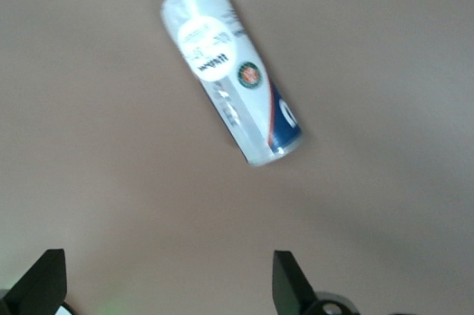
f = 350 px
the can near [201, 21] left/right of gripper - right
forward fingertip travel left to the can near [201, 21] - 22.6 centimeters
